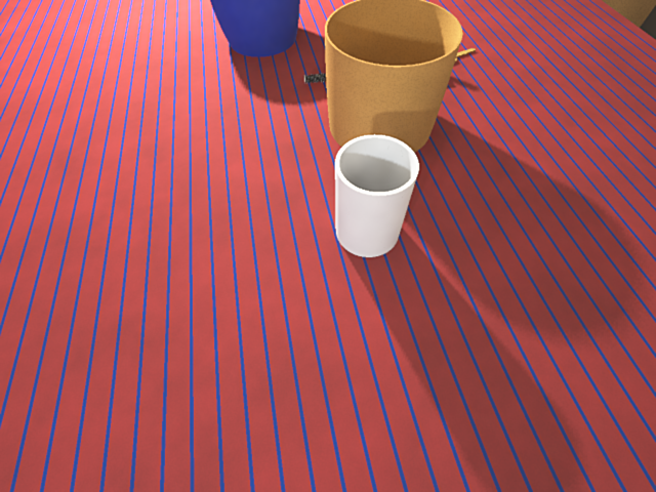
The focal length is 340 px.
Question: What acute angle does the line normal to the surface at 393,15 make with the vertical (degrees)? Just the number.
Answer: 90

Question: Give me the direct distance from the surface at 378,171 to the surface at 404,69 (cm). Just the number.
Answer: 7.5

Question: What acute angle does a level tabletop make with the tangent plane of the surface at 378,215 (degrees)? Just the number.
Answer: 90

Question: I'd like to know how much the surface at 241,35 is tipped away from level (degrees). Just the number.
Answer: 80

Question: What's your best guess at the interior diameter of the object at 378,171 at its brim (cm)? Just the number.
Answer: 4.9

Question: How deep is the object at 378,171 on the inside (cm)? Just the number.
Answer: 7.2

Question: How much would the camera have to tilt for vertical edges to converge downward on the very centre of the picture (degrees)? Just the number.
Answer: 31

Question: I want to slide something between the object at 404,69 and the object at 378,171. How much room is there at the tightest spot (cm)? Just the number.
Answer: 5.3

